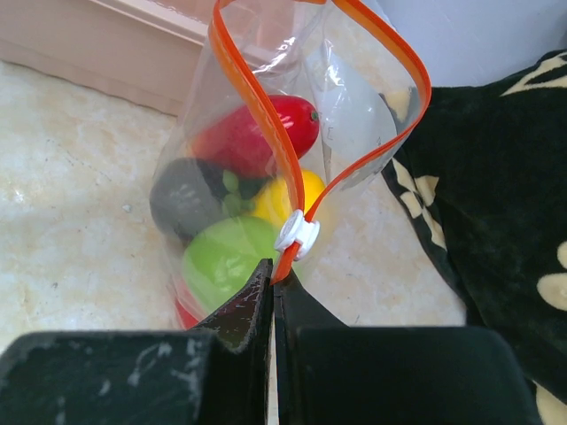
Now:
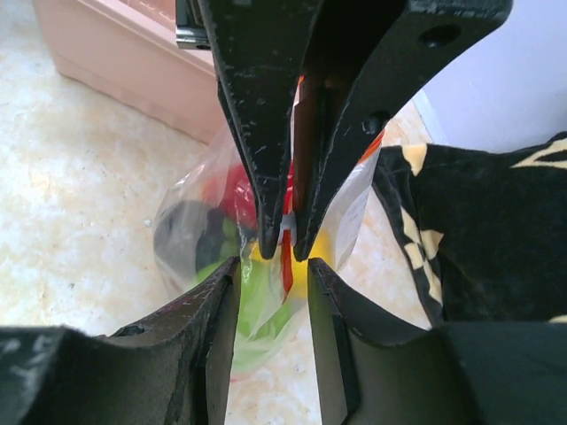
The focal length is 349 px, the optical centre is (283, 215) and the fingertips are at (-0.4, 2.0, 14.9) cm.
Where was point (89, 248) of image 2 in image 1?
[67, 243]
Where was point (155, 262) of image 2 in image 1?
[143, 247]
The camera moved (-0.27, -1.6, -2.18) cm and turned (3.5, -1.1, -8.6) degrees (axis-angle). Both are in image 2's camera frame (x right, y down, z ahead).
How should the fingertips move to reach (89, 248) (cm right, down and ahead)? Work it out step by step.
Match in image 1: (67, 243)
Lens distortion: small
Corrected for the turn = (67, 243) rotated by (-3.5, 1.1, 8.6) degrees = (72, 232)
Parallax in x = 72 - 89 = -17 px
Pixels from centre = 72 - 283 = -211 px
Depth = (focal length * move right - pixels from centre * move ahead) / parallax = (349 * (-0.27) - (-211) * (-2.18)) / (-17) = (-94.23 - 459.98) / (-17) = -554.21 / (-17) = 32.6 cm
Right of the camera: about -18.4 cm
Down from the camera: about 3.1 cm
Offset = (right, down, depth) - fingertips = (-18.4, 3.1, 32.6) - (-0.4, 2.0, 14.9) = (-18.0, 1.1, 17.7) cm
Would the fingertips close on that exact spot? no
